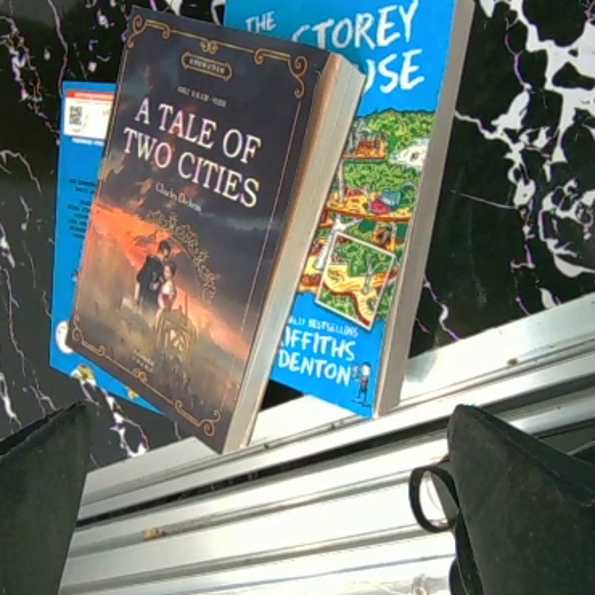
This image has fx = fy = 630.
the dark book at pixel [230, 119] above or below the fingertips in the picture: above
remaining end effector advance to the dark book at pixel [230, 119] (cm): 20.0
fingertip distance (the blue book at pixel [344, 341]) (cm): 17.0
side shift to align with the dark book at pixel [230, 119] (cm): left 1.9
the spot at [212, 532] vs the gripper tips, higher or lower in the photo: lower
